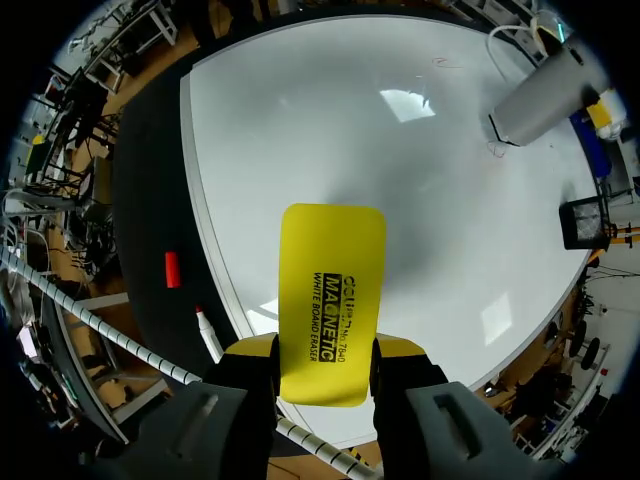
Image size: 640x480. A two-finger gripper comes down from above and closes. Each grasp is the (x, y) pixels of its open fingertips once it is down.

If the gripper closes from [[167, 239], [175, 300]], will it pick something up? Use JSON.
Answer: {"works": true}

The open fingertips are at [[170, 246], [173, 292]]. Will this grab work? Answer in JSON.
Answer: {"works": true}

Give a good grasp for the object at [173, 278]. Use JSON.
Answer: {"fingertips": [[169, 246], [175, 293]]}

